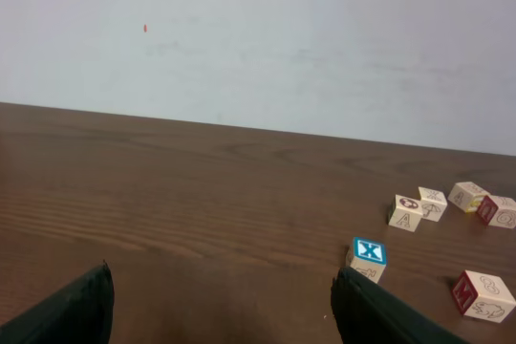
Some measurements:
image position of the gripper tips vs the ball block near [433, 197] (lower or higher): lower
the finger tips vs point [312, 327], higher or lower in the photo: higher
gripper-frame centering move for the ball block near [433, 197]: right: 10.5 in / down: 5.0 in
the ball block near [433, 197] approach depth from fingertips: 10.5 in
